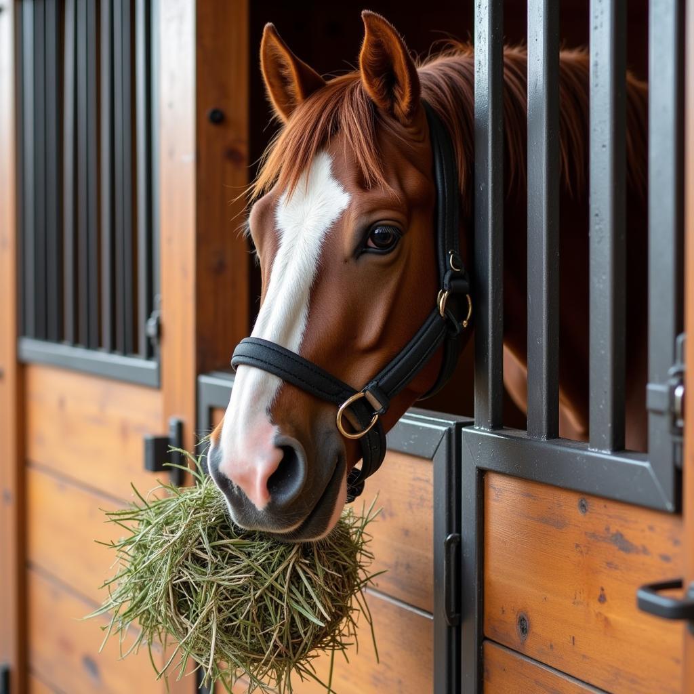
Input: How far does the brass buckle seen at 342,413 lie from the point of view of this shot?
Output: 170.5 cm
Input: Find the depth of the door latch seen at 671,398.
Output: 150.6 cm
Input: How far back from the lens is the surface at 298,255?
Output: 171.7 cm
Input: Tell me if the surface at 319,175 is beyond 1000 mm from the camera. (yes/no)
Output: Yes
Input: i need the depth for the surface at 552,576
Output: 171.3 cm
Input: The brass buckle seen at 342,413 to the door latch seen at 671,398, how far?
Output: 44.9 cm
